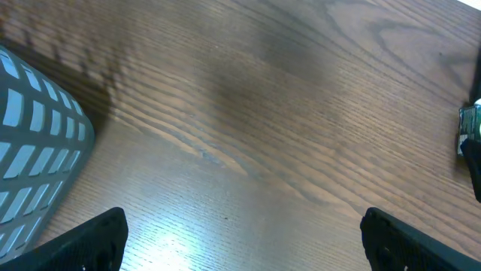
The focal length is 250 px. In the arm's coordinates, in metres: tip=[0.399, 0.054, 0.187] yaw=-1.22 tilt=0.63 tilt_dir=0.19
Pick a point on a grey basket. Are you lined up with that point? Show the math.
Grey basket: at (37, 143)
Spot straight below the gripper: (221, 191)
Gap right in the picture ≈ -0.137 m
Gap up in the picture ≈ 0.039 m
Picture right, in the arm's axes = (cos(yaw), sin(yaw)) = (cos(-1.22), sin(-1.22)) = (0.344, -0.939)
Picture up, in the arm's axes = (-sin(yaw), cos(yaw)) = (0.939, 0.344)
Move = gap right × picture right + gap up × picture up = -0.137 × (0.344, -0.939) + 0.039 × (0.939, 0.344) = (-0.011, 0.142) m
Goal = tip + move = (0.399, 0.054) + (-0.011, 0.142) = (0.388, 0.196) m
Length of the move = √((-0.011)² + 0.142²) = 0.142 m
Lined up (within 0.02 m)? 0.142 ≥ 0.02, so no
